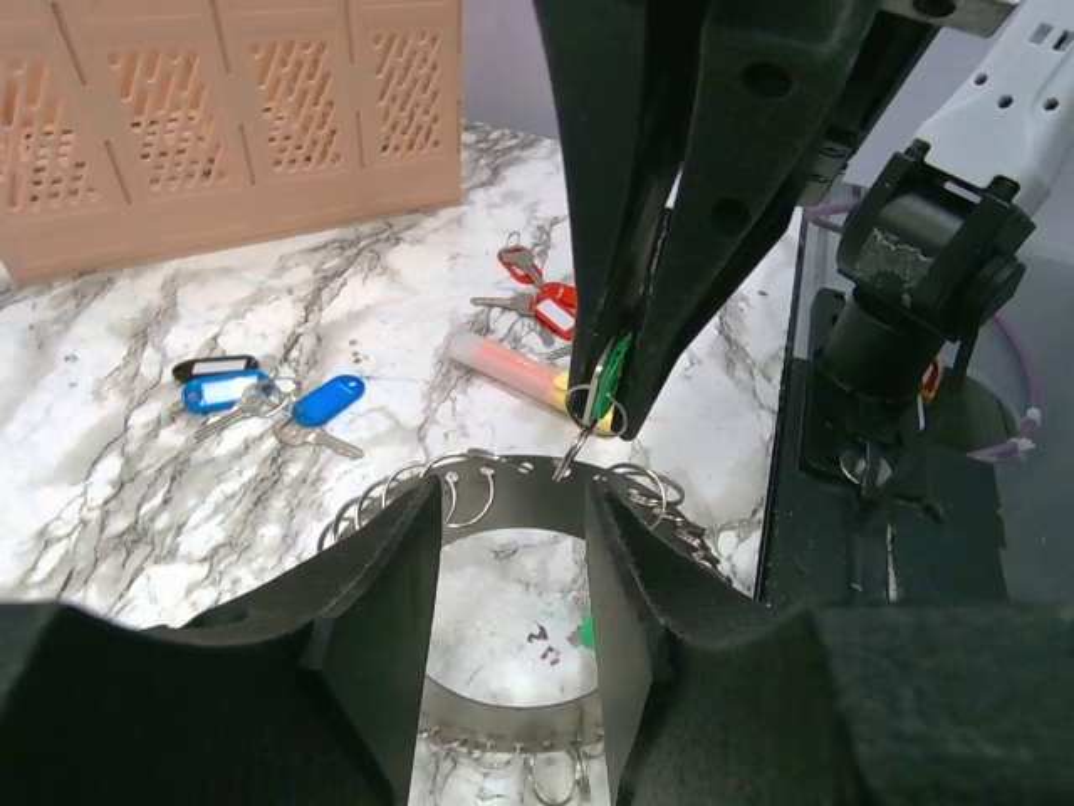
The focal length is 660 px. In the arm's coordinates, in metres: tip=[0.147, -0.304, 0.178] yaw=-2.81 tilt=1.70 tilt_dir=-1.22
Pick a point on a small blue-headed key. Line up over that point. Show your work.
Small blue-headed key: at (333, 395)
Where the gripper would land: (492, 760)
Offset right in the picture ≈ -0.105 m
Offset up in the picture ≈ 0.195 m
Picture right, in the arm's axes = (cos(yaw), sin(yaw)) = (cos(-2.81), sin(-2.81)) = (-0.946, -0.326)
Picture up, in the arm's axes = (-sin(yaw), cos(yaw)) = (0.326, -0.946)
Move = offset right × picture right + offset up × picture up = -0.105 × (-0.946, -0.326) + 0.195 × (0.326, -0.946) = (0.163, -0.150) m
Goal = tip + move = (0.147, -0.304) + (0.163, -0.150) = (0.310, -0.454) m
Distance to move = √(0.163² + (-0.150)²) = 0.222 m
Lined up before the move (within 0.02 m)? 0.222 ≥ 0.02, so no
